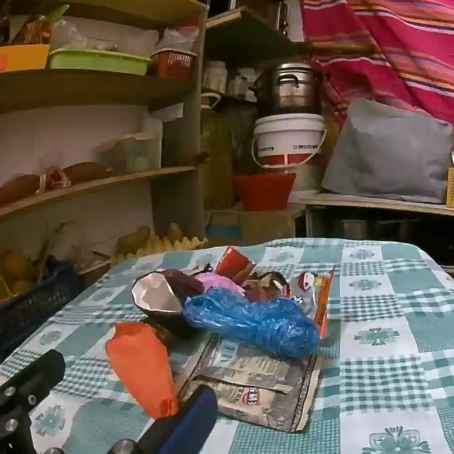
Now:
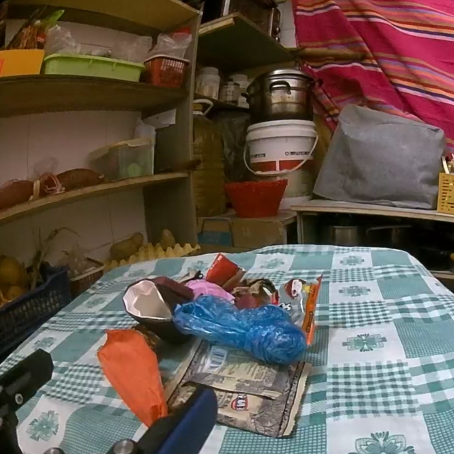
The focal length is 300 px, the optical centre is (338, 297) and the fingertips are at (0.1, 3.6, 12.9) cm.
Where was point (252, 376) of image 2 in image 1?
[264, 370]
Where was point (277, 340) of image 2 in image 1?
[290, 334]
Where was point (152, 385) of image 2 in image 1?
[162, 379]
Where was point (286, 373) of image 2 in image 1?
[299, 367]
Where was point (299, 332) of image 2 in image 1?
[311, 326]
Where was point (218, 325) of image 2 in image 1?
[229, 318]
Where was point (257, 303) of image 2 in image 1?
[268, 296]
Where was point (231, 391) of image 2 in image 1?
[242, 385]
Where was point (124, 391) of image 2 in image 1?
[133, 385]
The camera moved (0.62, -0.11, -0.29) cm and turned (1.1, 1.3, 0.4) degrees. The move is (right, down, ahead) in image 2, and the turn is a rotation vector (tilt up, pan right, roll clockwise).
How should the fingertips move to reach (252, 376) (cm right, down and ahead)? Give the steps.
Match in image 1: (264, 370)
Lens distortion: small
Without the rotation = (264, 370) rotated by (-1.1, -1.3, -0.4) degrees = (257, 377)
Disparity in x = 257 − 252 = 5 px, too small to triangulate
Depth ≈ 25.3 cm
Right of the camera ≈ -7.7 cm
Down from the camera ≈ 7.1 cm
Offset = (right, down, depth) − fingertips = (-7.7, 7.1, 25.3) − (0.1, 3.6, 12.9) = (-7.8, 3.5, 12.4) cm
Between the fingers? no
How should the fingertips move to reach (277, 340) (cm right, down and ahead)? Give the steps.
Match in image 1: (290, 334)
Lens distortion: small
Without the rotation = (290, 334) rotated by (-1.1, -1.3, -0.4) degrees = (283, 340)
Disparity in x = 283 − 277 = 6 px, too small to triangulate
Depth ≈ 24.5 cm
Right of the camera = (x − centre x) × depth ÷ focal length = (277 − 338) × 24.5 ÷ 300 = -5.0 cm
Down from the camera = (y − centre y) × depth ÷ focal length = (340 − 297) × 24.5 ÷ 300 = 3.5 cm
Offset = (right, down, depth) − fingertips = (-5.0, 3.5, 24.5) − (0.1, 3.6, 12.9) = (-5.1, -0.1, 11.6) cm
Between the fingers? no
